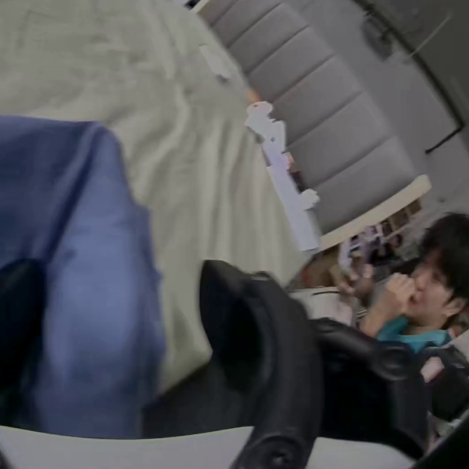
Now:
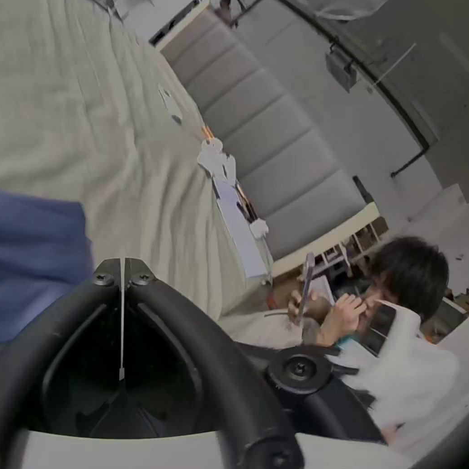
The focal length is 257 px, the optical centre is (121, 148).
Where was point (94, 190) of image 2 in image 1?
[146, 148]
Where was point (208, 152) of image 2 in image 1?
[256, 117]
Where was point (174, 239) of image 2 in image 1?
[234, 207]
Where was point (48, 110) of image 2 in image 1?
[87, 59]
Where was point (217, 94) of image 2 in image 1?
[261, 56]
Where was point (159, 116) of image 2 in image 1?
[205, 75]
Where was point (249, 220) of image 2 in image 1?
[299, 189]
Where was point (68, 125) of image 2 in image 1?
[111, 76]
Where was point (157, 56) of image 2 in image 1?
[194, 18]
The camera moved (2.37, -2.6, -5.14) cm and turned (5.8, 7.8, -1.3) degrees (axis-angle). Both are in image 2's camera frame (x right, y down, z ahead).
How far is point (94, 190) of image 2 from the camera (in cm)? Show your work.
In image 1: (146, 148)
Lens distortion: small
With the camera's turn undone = (146, 148) rotated by (-5.8, -7.8, 1.3) degrees = (111, 174)
Shift in x = 111 - 94 = 17 px
Pixels from centre = 111 - 121 = -10 px
Depth = (focal length * move right - pixels from centre * move ahead) / shift = (257 * 2.37 - (-10) * (-5.14)) / 17 = (609.09 - 51.4) / 17 = 557.69 / 17 = 32.8 cm
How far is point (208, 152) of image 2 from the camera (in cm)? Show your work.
In image 1: (256, 117)
Lens distortion: too large to triangulate
Estimated depth ≈ 77.8 cm
